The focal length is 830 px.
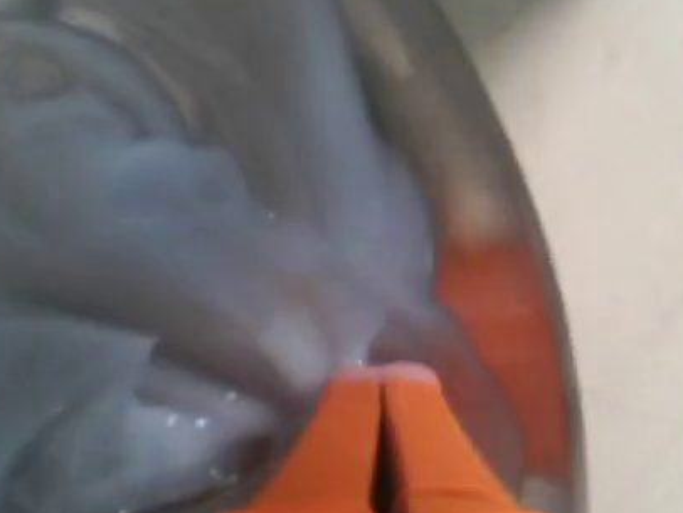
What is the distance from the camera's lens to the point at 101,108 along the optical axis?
10.9cm

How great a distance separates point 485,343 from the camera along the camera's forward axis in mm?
128

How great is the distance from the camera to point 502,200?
0.418ft

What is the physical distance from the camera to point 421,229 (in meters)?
0.12

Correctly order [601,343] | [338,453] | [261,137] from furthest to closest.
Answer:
1. [601,343]
2. [261,137]
3. [338,453]

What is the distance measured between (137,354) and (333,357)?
27 mm

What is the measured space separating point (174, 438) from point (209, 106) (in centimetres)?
4.6

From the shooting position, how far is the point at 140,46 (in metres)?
0.11

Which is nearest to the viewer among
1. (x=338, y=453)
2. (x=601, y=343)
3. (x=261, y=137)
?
(x=338, y=453)

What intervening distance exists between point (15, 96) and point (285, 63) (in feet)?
0.11

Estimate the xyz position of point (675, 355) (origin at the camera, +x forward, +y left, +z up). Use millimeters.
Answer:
(144, -58, -17)

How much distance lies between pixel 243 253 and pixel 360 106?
2.7cm

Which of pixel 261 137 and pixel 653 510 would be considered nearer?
pixel 261 137

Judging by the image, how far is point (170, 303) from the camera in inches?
4.48

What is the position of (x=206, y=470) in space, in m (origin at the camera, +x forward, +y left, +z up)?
(0.118, 0.019, -0.030)

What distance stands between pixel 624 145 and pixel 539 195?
0.02 metres

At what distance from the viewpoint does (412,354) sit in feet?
0.41

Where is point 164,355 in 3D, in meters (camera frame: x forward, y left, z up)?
(0.115, 0.024, -0.013)

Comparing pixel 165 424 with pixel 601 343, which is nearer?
pixel 165 424

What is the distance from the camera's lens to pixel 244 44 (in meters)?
0.11

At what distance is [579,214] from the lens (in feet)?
0.44

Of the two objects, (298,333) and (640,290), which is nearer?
(298,333)
